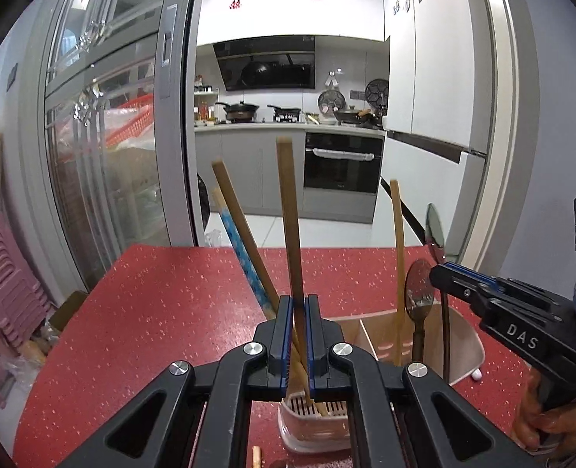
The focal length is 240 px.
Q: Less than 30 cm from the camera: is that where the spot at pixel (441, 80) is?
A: no
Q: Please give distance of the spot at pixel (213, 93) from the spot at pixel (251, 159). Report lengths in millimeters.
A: 860 mm
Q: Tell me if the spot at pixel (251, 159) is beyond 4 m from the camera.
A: no
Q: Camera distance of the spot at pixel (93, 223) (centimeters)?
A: 54.1 cm
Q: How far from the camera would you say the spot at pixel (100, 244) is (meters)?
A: 0.568 m
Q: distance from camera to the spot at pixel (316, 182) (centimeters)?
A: 175.0 cm
